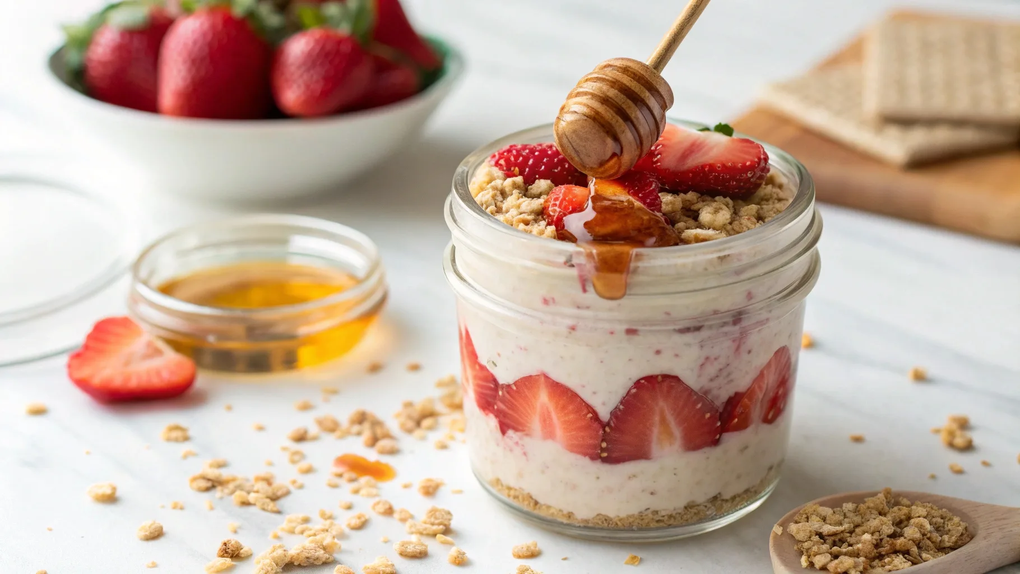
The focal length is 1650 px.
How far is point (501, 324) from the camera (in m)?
0.385
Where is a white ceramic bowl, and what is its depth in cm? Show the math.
Pixel: (252, 142)
Edges: (87, 135), (414, 139)
Apparent size = √((414 - 87)² + (139 - 135)²) = 327 px
Actual size ≈ 10.9 cm
Depth = focal length · actual size / apparent size = 1650 · 10.9 / 327 = 55.0 cm
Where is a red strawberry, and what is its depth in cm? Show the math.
Pixel: (706, 162)
Edges: (639, 160), (768, 169)
Apparent size = √((768 - 639)² + (169 - 160)²) = 129 px
Actual size ≈ 3.1 cm
Depth = focal length · actual size / apparent size = 1650 · 3.1 / 129 = 39.7 cm
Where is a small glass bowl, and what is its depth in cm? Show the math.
Pixel: (260, 324)
Edges: (130, 296), (386, 290)
Apparent size = √((386 - 130)² + (296 - 290)²) = 256 px
Actual size ≈ 7.6 cm
Depth = focal length · actual size / apparent size = 1650 · 7.6 / 256 = 49.0 cm
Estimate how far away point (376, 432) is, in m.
0.447
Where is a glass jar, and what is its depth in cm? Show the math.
Pixel: (630, 366)
Edges: (462, 372), (796, 363)
Apparent size = √((796 - 462)² + (372 - 363)²) = 334 px
Actual size ≈ 7.8 cm
Depth = focal length · actual size / apparent size = 1650 · 7.8 / 334 = 38.5 cm
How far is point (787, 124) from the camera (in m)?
0.620
